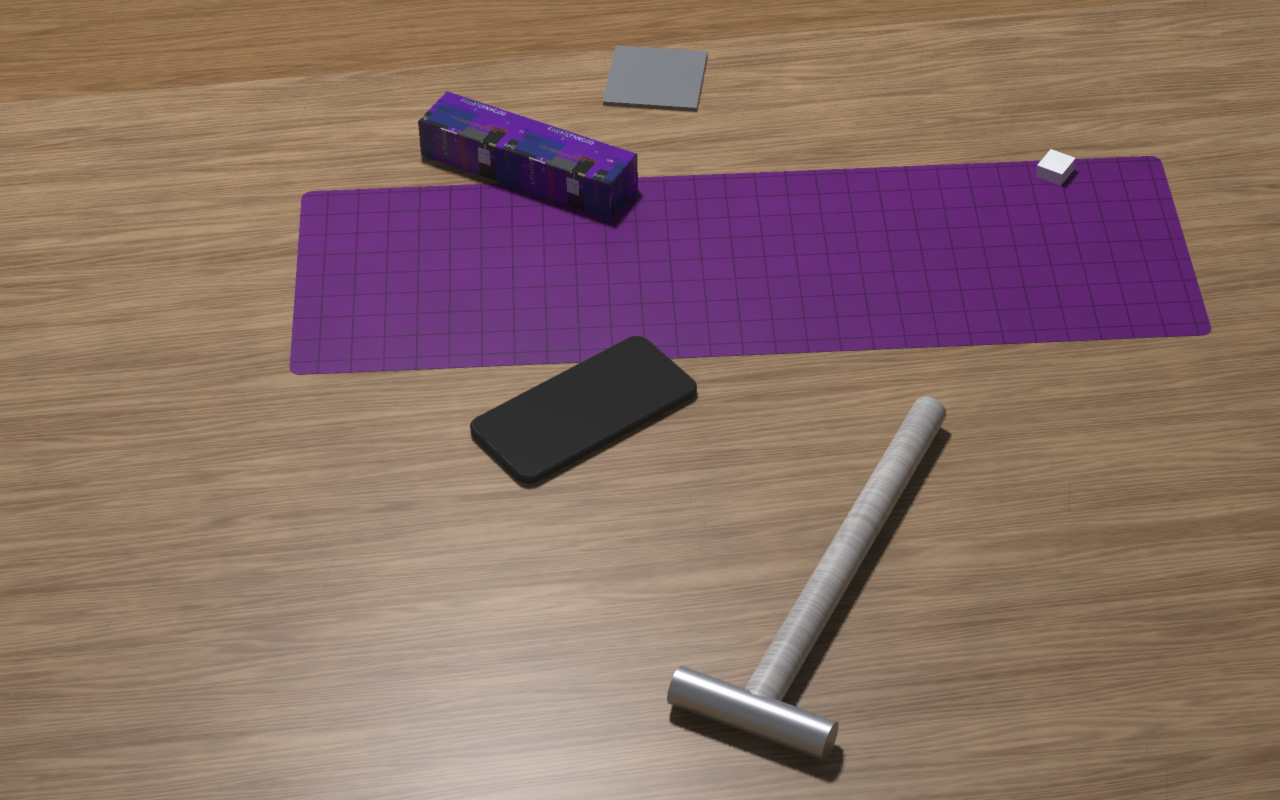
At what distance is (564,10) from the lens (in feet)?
12.022

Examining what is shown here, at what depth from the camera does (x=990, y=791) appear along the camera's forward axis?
5.590ft

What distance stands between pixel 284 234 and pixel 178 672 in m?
0.451

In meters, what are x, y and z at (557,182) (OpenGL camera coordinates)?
(-0.065, 0.172, -2.118)

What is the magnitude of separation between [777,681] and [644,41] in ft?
6.512

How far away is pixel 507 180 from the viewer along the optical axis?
214.6 centimetres

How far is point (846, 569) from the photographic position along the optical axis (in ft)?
5.953

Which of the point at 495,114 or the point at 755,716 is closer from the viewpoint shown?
the point at 755,716

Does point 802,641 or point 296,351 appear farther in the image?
point 296,351

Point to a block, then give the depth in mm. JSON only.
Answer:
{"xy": [1055, 167], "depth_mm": 2136}

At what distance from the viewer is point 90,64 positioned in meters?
3.593

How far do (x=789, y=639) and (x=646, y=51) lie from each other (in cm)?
68.5

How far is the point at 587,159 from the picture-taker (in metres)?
2.113

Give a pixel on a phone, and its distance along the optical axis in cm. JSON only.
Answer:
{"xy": [582, 409], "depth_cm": 195.0}

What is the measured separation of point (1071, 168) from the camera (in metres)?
2.145

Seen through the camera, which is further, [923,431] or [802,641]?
[923,431]

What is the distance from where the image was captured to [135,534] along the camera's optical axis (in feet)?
6.163

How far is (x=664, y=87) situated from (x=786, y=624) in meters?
0.618

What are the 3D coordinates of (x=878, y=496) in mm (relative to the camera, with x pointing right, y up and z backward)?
(166, -67, -1859)
